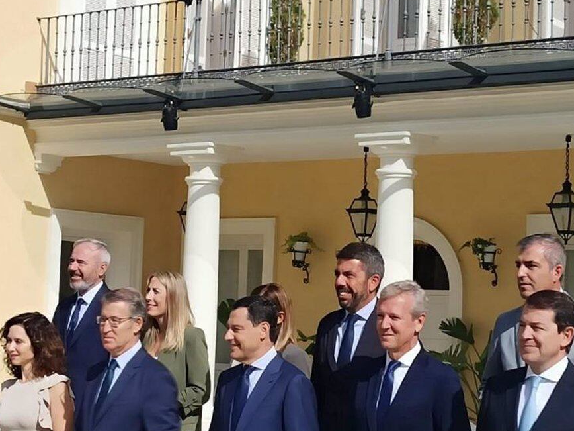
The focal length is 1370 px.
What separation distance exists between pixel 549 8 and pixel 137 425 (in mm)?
9064

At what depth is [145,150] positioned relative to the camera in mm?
15361

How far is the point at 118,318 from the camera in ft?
19.5

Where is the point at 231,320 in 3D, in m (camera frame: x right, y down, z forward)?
(-0.23, 0.44, 5.71)

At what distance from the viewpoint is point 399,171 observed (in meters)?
13.2

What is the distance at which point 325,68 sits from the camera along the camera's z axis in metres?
13.6

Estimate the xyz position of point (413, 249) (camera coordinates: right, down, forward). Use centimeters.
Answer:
(140, 37, 1508)

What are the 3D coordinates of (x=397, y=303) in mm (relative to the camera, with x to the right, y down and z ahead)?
(435, 347, 5398)

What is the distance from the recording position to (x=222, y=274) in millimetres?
17788

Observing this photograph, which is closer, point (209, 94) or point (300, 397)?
point (300, 397)

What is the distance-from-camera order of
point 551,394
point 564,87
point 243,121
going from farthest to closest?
1. point 243,121
2. point 564,87
3. point 551,394

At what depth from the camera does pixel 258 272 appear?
1744cm

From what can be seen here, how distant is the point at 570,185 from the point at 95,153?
5.49m

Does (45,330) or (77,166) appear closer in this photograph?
(45,330)

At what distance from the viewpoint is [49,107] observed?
51.1ft

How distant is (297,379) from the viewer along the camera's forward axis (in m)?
5.72

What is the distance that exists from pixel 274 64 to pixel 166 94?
50.8 inches

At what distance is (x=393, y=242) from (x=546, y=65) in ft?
7.58

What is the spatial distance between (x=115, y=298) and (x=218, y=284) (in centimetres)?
1178

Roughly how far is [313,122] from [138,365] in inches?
318

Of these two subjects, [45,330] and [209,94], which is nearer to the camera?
[45,330]

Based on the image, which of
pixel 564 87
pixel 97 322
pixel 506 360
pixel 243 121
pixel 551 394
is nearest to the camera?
pixel 551 394

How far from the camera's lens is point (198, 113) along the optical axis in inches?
577
